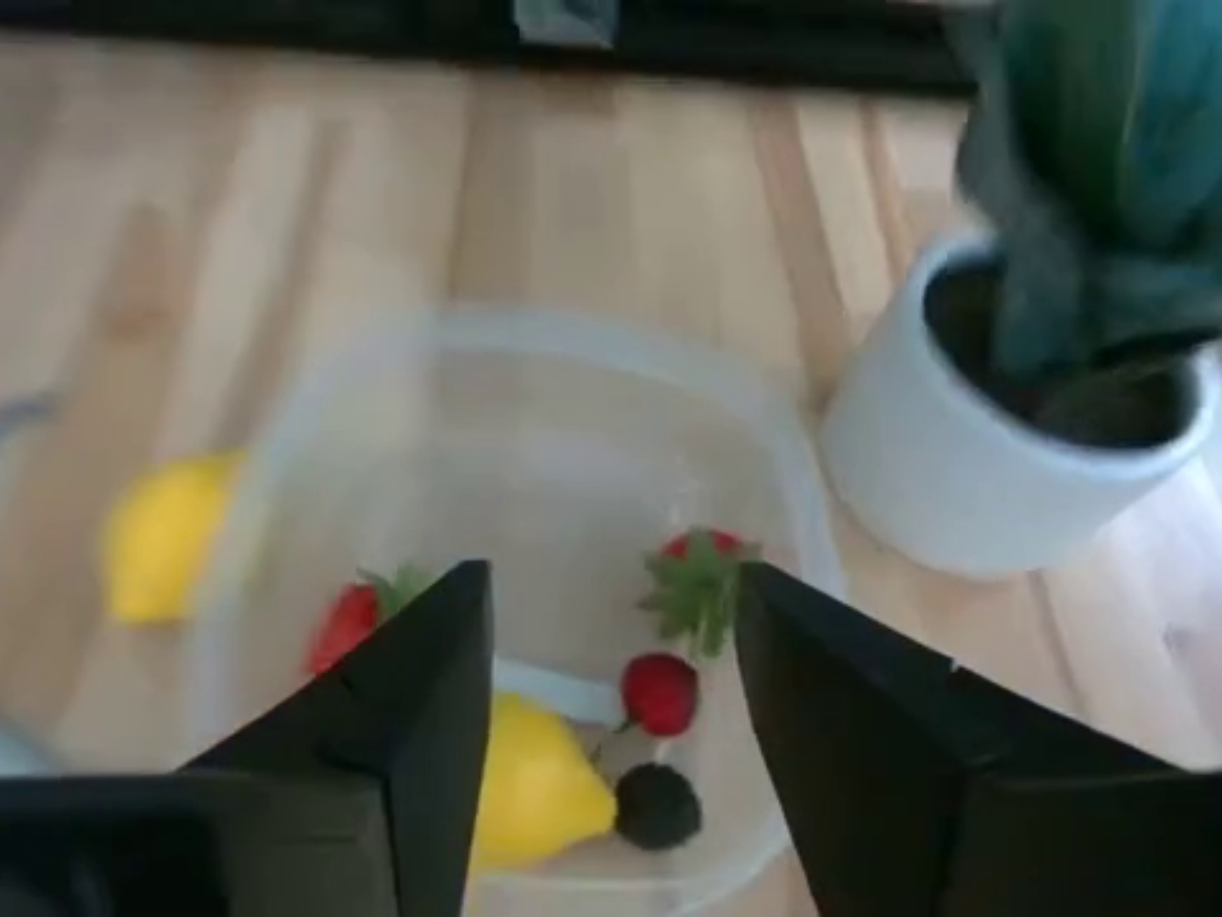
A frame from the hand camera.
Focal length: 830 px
The dark berry located at (655, 803) lies at roughly 0.217 m from the camera.
Of the yellow lemon and the white plant pot, the one nearer the lens is the yellow lemon.
The small red berry located at (655, 689) has a width of 0.021 m.
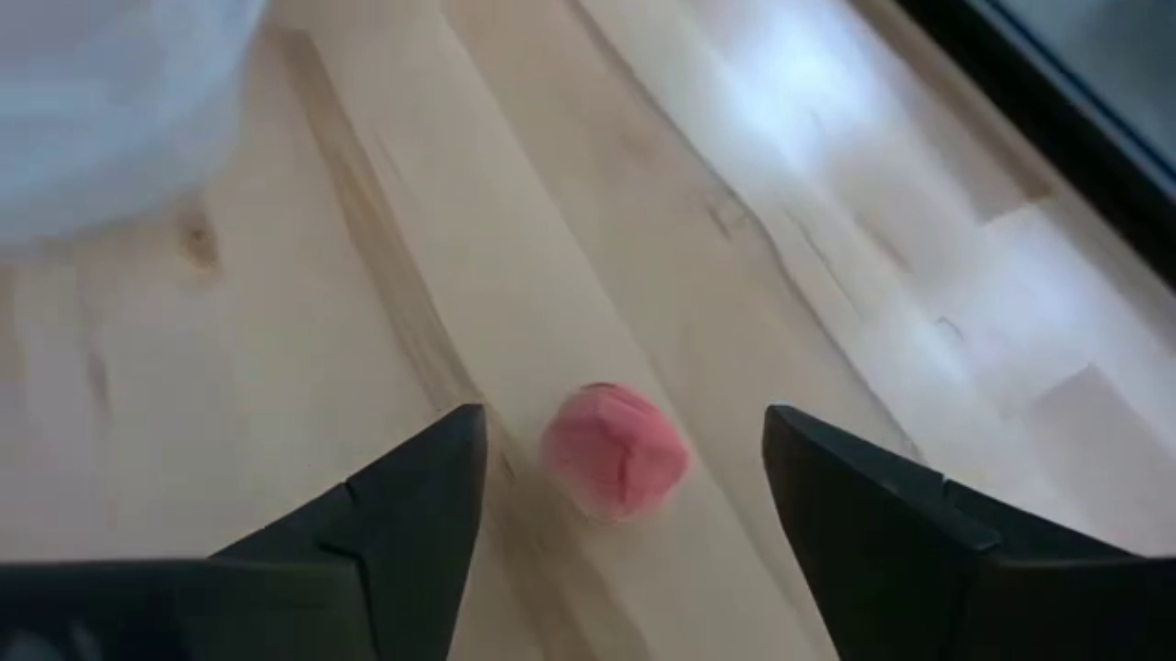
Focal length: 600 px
The small pink-red berry lies at roughly 0.120 m from the camera.
The small pink-red berry has a width of 0.029 m.
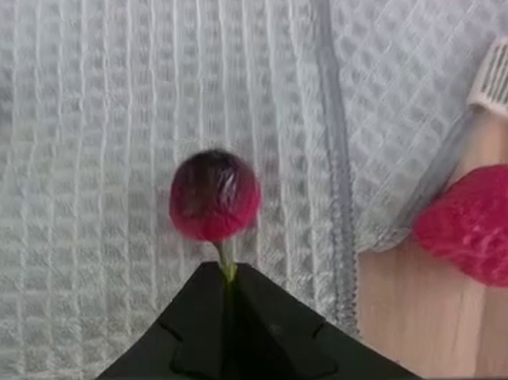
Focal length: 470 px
The dark red berry lies at roughly 0.109 m from the camera.
The dark red berry has a width of 0.022 m.
